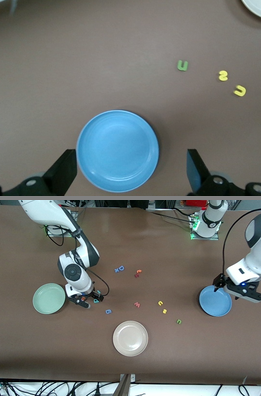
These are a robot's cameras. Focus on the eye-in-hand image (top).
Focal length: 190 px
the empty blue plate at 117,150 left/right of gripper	left
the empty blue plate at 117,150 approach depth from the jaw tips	291 mm
